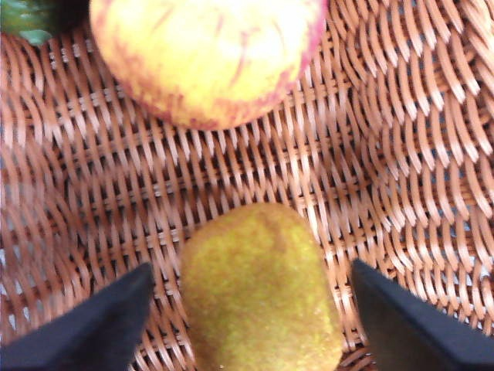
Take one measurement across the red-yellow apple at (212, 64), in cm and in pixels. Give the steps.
Physical size ≈ 5.8 cm
Edge pixels: (106, 64), (306, 64)
Size in pixels = 306 - 106 = 200 px
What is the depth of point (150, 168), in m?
0.150
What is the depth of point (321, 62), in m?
0.158
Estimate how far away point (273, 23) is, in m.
0.089
